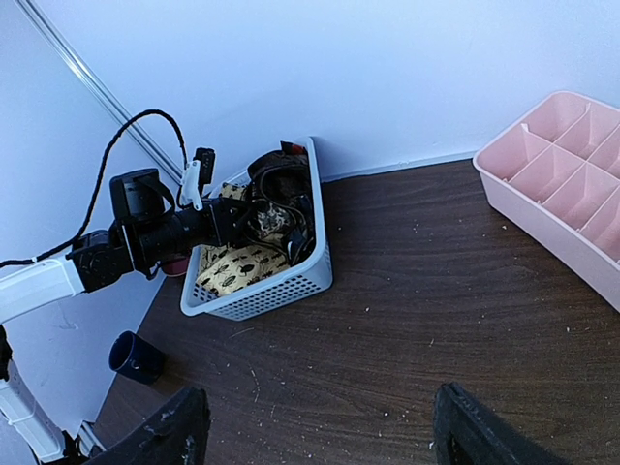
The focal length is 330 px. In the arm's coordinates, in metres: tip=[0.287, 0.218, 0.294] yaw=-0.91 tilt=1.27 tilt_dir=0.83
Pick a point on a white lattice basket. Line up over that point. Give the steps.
White lattice basket: pixel (308, 278)
Spot straight below the gripper: (453, 458)
Gap right in the image ≈ -0.135 m
Gap up in the image ≈ 0.255 m
Image right, in the arm's axes = (cos(yaw), sin(yaw)) = (cos(-0.91), sin(-0.91)) = (0.614, -0.790)
Image up, in the arm's axes = (-sin(yaw), cos(yaw)) = (0.790, 0.614)
Move = gap right · image right + gap up · image up = -0.135 · (0.614, -0.790) + 0.255 · (0.790, 0.614) = (0.119, 0.263) m
Goal = tip + move = (0.287, 0.218) + (0.119, 0.263) = (0.406, 0.481) m
Length of the move = √(0.119² + 0.263²) = 0.289 m
Lined up before moving (within 0.02 m)? 0.289 ≥ 0.02, so no
